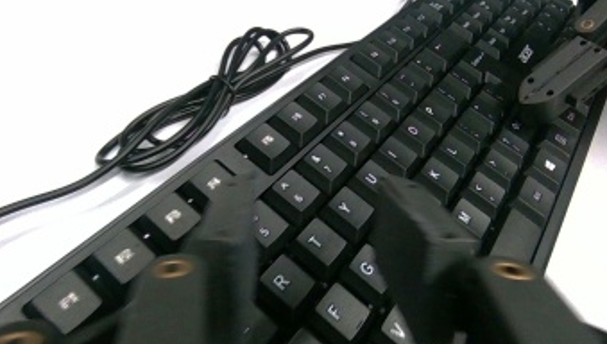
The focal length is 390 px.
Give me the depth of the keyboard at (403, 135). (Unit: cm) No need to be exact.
17 cm.
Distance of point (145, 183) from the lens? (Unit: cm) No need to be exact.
15 cm.
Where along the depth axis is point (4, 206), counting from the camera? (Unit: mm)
124 mm.
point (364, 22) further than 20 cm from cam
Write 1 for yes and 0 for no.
1
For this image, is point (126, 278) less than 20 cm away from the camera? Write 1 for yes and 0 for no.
1
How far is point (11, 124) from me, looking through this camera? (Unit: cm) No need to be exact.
15 cm.
